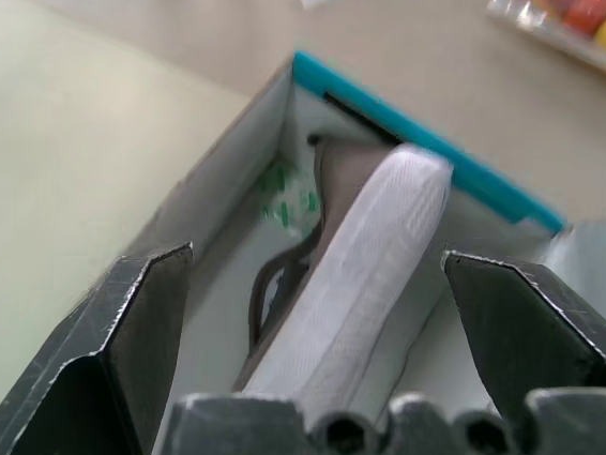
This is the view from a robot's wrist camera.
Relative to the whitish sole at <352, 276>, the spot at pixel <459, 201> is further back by 0.045 m.
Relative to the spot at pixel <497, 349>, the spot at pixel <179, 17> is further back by 0.209 m.
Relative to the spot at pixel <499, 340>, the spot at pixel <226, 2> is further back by 0.221 m.
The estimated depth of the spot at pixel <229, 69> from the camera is 0.285 m.
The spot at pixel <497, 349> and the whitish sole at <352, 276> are 0.069 m apart.
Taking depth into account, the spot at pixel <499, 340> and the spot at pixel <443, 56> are 0.290 m apart.
